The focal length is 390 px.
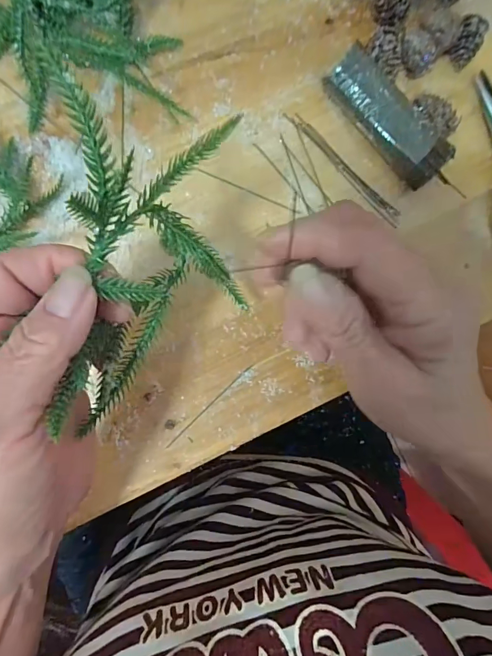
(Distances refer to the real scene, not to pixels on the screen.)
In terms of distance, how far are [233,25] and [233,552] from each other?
37.2 centimetres

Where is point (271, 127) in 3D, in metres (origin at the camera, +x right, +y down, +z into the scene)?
(0.019, -0.147, 0.289)

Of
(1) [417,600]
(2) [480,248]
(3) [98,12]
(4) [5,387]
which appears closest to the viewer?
(4) [5,387]

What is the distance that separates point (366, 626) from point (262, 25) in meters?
0.387

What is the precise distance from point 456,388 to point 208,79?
0.874 feet

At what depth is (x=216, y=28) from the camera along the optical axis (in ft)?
0.946

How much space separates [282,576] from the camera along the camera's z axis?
0.218 metres

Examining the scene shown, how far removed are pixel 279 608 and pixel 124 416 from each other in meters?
0.149

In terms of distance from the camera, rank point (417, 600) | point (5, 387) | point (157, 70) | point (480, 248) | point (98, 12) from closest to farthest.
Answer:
point (5, 387), point (417, 600), point (98, 12), point (157, 70), point (480, 248)

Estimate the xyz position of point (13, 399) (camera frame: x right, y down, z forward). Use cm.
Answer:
(-7.6, 2.3, 12.9)

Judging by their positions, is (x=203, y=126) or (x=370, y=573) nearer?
(x=370, y=573)

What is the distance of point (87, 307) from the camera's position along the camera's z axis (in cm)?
14.6

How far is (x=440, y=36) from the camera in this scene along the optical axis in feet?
0.935

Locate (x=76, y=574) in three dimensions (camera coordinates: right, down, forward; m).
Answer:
(-0.185, 0.269, 0.429)

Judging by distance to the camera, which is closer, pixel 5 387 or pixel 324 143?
pixel 5 387

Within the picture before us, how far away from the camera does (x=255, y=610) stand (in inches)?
7.96

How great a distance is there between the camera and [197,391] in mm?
281

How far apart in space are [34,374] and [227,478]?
272 millimetres

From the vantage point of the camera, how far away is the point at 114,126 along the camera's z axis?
276 millimetres

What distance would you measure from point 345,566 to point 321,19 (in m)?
0.375

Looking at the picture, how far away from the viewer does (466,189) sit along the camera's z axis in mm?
307

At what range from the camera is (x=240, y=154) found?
28.7 centimetres

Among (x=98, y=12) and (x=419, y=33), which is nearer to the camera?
(x=98, y=12)
